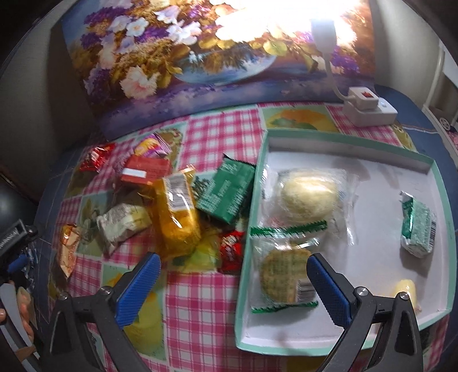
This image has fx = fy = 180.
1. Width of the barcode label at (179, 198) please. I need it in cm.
Probably around 2 centimeters.
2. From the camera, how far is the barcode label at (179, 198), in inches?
Around 6 inches.
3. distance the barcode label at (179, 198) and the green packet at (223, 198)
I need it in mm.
Around 44 millimeters, point to point.
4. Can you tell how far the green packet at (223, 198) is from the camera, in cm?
Roughly 18 centimeters.
